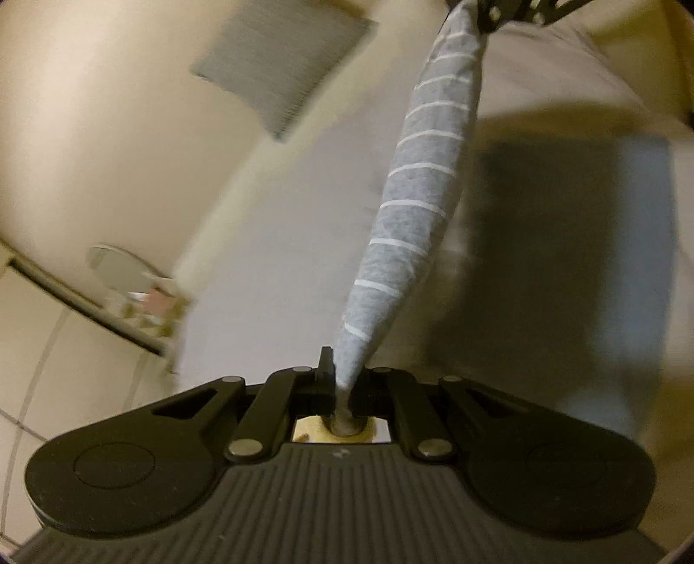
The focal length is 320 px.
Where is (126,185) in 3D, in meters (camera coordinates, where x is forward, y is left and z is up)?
(1.093, 0.921, 0.413)

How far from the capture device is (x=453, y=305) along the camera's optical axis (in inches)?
11.41

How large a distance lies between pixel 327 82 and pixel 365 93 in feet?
0.37

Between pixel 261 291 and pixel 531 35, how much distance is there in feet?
2.20

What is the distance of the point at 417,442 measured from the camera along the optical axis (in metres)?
0.06

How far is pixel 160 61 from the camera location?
2.446ft

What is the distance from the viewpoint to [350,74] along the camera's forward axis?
2.124 ft

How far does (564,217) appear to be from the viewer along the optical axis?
0.22m

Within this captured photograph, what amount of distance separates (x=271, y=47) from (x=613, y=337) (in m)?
0.85

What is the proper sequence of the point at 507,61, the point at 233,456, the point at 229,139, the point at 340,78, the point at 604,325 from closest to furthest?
the point at 233,456
the point at 604,325
the point at 507,61
the point at 340,78
the point at 229,139

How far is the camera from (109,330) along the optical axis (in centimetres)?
178.4

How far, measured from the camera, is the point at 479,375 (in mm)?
239

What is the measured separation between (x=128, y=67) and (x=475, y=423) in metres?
1.29

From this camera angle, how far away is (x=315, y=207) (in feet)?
1.95

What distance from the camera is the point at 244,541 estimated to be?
3.7 cm

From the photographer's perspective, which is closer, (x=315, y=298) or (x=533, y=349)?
(x=533, y=349)

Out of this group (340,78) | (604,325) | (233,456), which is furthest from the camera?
(340,78)

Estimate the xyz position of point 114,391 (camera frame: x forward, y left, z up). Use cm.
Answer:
(158.3, 145.9, -68.7)

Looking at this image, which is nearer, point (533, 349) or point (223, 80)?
point (533, 349)

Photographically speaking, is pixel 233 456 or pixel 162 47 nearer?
pixel 233 456

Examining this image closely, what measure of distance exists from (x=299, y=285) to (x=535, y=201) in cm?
36.6

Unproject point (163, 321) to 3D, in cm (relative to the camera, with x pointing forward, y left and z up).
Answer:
(163.2, 103.1, -22.2)

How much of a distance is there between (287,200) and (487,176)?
1.676 ft
